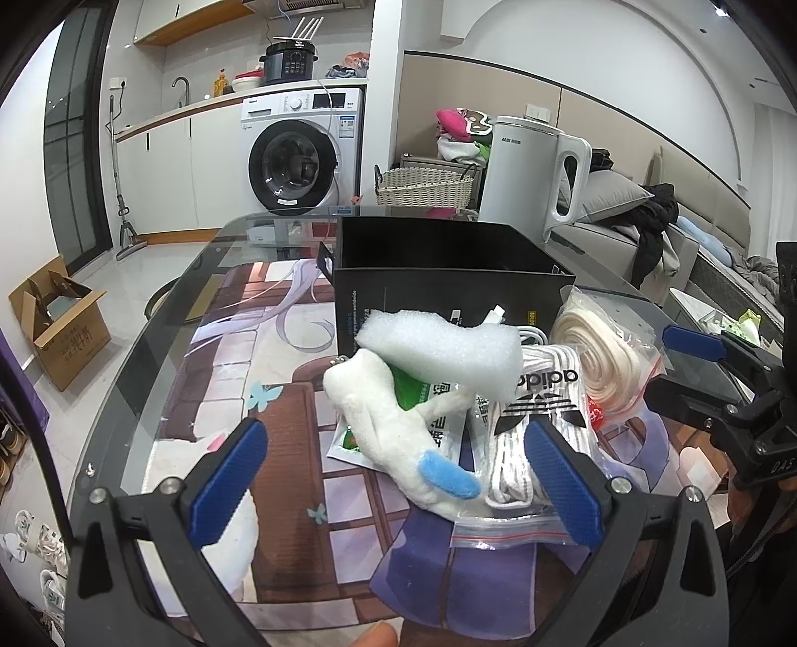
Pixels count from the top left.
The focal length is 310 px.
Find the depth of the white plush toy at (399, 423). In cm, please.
14.6 cm

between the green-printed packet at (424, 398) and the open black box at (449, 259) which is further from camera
the open black box

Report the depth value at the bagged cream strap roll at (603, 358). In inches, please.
6.5 in

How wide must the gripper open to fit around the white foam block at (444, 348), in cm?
3.3 cm

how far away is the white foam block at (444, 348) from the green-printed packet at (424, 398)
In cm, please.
4.0 cm

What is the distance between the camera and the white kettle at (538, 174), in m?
0.430 m

